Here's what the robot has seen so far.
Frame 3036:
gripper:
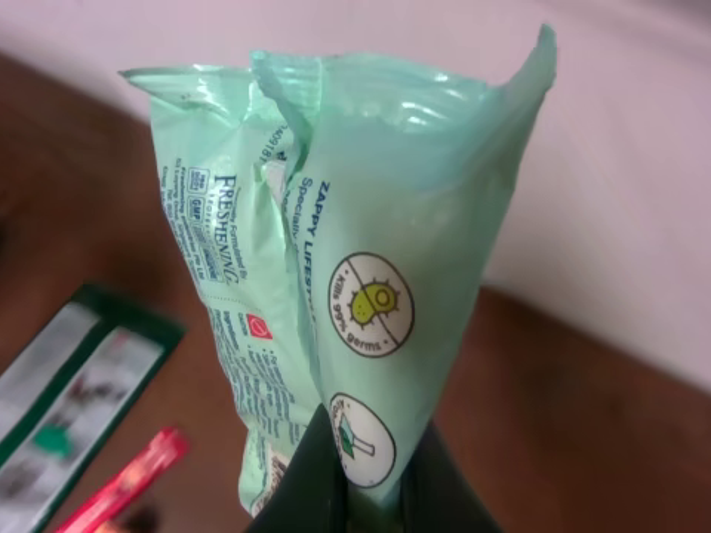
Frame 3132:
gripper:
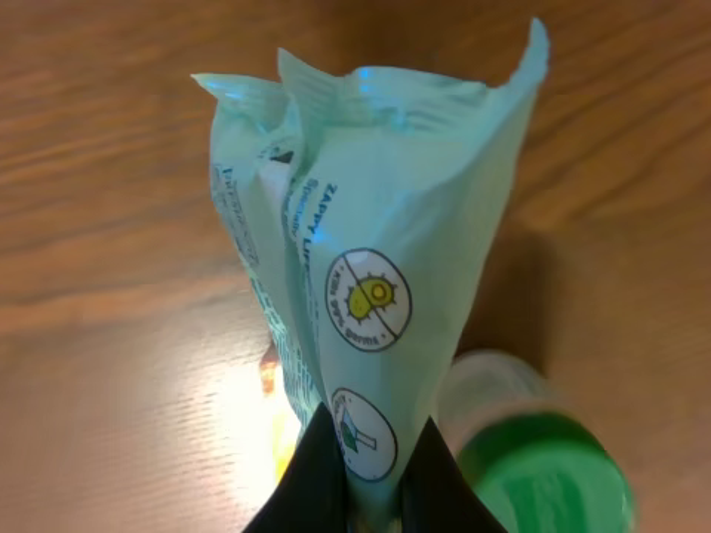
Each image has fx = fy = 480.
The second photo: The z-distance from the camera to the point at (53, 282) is 23 centimeters.
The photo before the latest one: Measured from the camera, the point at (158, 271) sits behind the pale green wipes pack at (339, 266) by 52 centimeters.
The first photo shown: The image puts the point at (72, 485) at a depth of 46 centimeters.
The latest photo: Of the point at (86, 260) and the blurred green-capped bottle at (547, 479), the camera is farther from the point at (86, 260).
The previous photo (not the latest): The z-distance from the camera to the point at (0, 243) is 60 centimeters.
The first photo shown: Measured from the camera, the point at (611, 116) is 41 centimeters away.
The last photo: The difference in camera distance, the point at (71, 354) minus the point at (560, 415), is 5 centimeters.
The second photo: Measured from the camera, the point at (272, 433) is 25 centimeters away.
